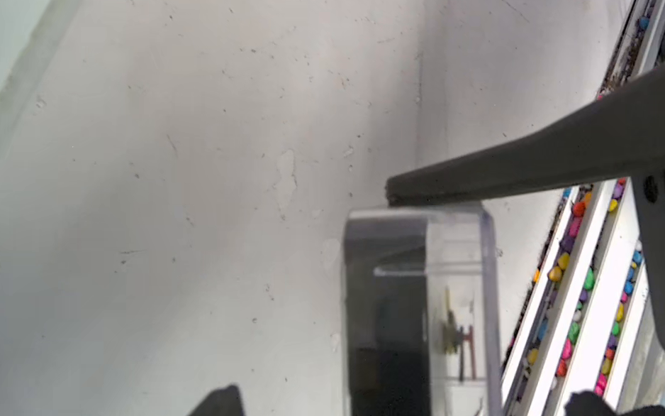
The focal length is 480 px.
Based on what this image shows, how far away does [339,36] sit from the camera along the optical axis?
304 millimetres

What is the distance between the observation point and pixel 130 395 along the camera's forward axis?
271mm

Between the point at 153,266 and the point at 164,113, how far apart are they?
0.258ft

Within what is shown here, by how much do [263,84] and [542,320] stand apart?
0.767 feet

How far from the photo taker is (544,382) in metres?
0.304

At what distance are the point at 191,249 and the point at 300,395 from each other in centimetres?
9.6

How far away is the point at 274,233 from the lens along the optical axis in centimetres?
28.7

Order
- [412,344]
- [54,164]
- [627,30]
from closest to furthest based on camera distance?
1. [412,344]
2. [54,164]
3. [627,30]

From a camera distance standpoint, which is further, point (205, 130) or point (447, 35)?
point (447, 35)

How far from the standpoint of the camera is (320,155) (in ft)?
0.968

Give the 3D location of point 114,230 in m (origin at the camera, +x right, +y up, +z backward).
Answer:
(-0.112, -0.009, -0.277)

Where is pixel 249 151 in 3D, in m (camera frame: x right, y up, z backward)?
(-0.046, 0.032, -0.290)

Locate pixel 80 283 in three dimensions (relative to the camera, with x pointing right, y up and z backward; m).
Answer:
(-0.124, -0.033, -0.273)

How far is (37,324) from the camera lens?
269 millimetres

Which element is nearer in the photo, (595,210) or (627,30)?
(595,210)

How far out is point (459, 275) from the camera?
3.53 inches

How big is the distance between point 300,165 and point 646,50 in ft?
0.953

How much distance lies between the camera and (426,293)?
0.090 m

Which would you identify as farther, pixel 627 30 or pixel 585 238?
pixel 627 30

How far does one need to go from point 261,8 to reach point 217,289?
16.0cm

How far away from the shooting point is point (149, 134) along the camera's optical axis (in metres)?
0.283

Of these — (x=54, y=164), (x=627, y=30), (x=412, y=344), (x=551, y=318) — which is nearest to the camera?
(x=412, y=344)

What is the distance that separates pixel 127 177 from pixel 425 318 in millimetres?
231
